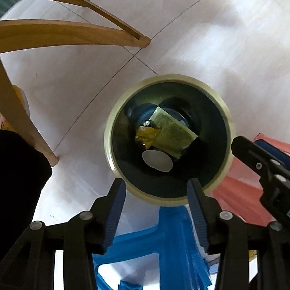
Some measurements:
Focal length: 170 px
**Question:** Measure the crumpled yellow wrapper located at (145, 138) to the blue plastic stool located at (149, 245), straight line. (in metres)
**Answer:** 0.314

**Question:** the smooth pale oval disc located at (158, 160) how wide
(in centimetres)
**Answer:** 5.6

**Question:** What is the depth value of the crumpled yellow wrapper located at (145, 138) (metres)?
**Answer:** 0.505

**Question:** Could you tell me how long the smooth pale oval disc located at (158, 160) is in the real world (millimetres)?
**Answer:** 97

